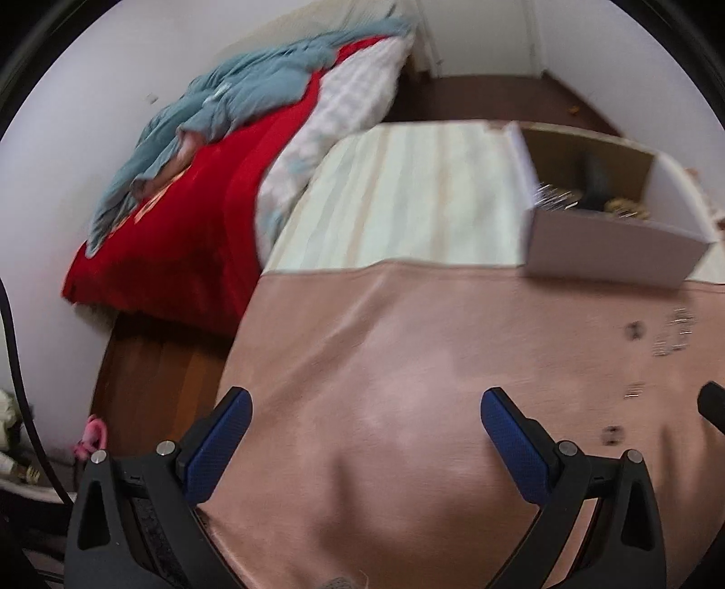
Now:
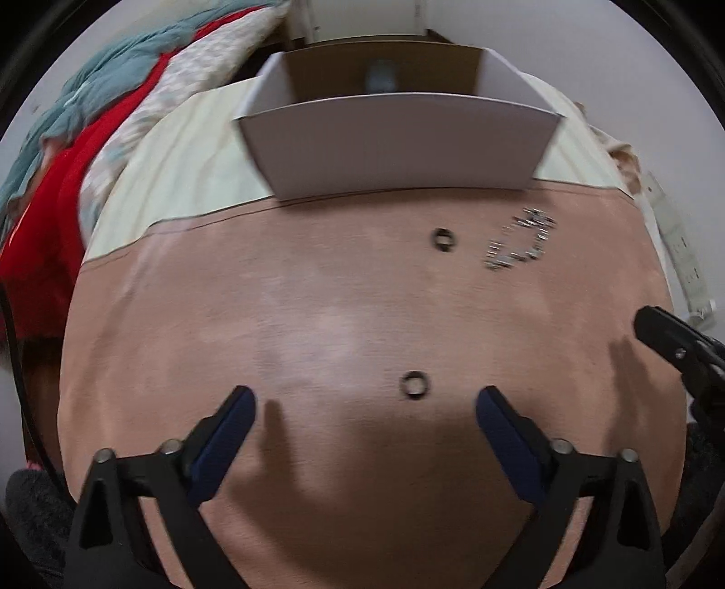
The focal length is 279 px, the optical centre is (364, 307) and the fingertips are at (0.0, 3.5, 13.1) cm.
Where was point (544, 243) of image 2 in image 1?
[687, 337]
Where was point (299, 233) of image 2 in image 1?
[544, 307]
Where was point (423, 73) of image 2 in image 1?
[615, 168]
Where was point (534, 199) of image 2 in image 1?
[683, 298]
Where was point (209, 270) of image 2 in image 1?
[462, 320]
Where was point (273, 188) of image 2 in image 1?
[527, 263]
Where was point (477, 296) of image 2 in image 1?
[649, 375]
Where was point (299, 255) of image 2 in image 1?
[546, 327]
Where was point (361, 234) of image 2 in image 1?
[585, 317]
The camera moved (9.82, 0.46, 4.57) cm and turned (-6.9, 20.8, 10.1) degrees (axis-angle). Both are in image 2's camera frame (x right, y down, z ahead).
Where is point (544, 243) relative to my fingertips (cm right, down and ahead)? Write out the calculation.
Same point in image 1: (687, 337)
Lens distortion: too large to triangulate
Estimated depth ≈ 15.2 cm
Right of the camera ≈ 11.9 cm
Down from the camera ≈ -4.2 cm
From the fingertips = (right, down, depth) − fingertips = (11.9, -4.2, 15.2) − (0.0, 3.5, 13.1) = (11.9, -7.7, 2.1) cm
Between the fingers? no
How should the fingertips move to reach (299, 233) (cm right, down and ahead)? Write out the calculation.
Same point in image 1: (544, 307)
Lens distortion: too large to triangulate
Estimated depth ≈ 16.3 cm
Right of the camera ≈ -4.0 cm
Down from the camera ≈ -4.5 cm
From the fingertips = (right, down, depth) − fingertips = (-4.0, -4.5, 16.3) − (0.0, 3.5, 13.1) = (-4.0, -8.0, 3.2) cm
Between the fingers? no
